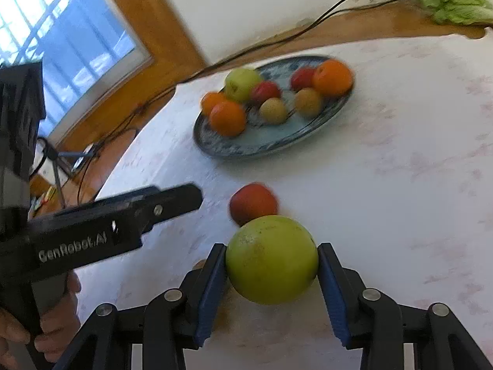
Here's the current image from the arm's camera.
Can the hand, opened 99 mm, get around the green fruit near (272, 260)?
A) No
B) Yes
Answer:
B
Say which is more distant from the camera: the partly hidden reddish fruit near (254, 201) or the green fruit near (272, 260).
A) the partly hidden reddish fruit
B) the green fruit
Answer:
A
